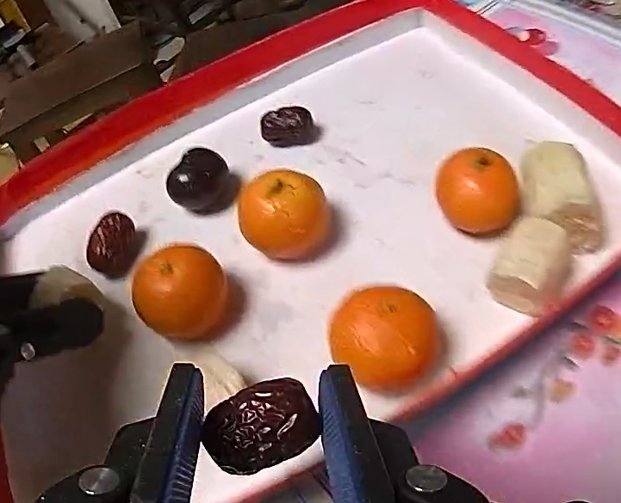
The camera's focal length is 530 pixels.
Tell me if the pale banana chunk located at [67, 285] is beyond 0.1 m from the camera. Yes
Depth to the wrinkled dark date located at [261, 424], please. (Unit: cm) 11.3
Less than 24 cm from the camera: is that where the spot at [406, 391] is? Yes
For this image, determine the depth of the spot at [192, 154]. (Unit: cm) 23.6
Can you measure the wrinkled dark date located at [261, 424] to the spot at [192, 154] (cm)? 15.4
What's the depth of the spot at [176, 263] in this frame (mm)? 190
